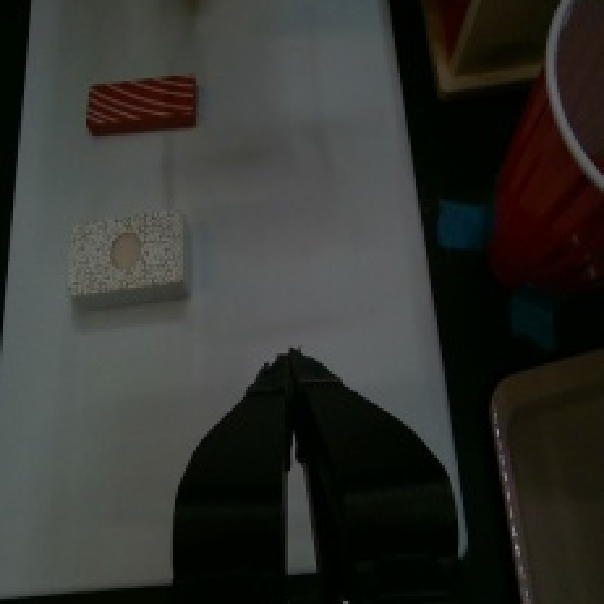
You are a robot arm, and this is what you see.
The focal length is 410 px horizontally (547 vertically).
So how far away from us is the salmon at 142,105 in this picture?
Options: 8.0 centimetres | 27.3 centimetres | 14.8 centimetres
27.3 centimetres

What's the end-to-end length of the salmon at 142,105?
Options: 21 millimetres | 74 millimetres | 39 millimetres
74 millimetres

